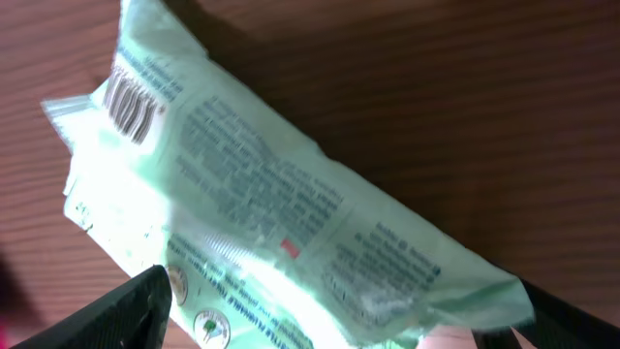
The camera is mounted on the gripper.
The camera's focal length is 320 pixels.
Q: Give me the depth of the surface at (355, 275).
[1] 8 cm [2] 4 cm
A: [1]
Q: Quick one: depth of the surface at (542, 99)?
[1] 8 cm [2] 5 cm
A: [1]
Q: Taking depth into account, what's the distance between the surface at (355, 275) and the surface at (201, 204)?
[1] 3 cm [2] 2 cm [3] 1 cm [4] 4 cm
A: [4]
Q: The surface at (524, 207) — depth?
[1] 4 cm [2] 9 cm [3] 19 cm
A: [2]
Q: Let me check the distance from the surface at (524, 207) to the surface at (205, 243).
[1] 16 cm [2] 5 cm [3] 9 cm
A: [3]
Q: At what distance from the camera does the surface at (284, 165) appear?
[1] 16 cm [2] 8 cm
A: [2]
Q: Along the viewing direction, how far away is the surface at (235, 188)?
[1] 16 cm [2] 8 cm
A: [2]
